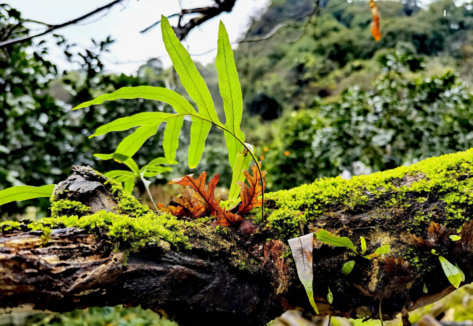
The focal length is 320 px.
Q1. Looking at this photo, what's the depth of the green fern leaf located at (229, 94)? No need to be exact.
A1. 29 centimetres.

Q2. i need the depth for the withered leaf on moss located at (208, 196)
No need to be exact.
A2. 29 centimetres.

Q3. So how far is the hanging dry leaf located at (304, 263) from the small leaf on bark located at (335, 240)? No need to be exact.
A3. 3 centimetres.

Q4. Guess how far the hanging dry leaf located at (304, 263) is from the lens. No need to be exact.
A4. 24 centimetres.

Q5. how far is the withered leaf on moss located at (208, 196) from the green fern leaf located at (229, 94) in real life
No need to be exact.
A5. 10 centimetres.

Q6. What's the camera depth reading for point (245, 267)? No need to be exact.
A6. 26 centimetres.

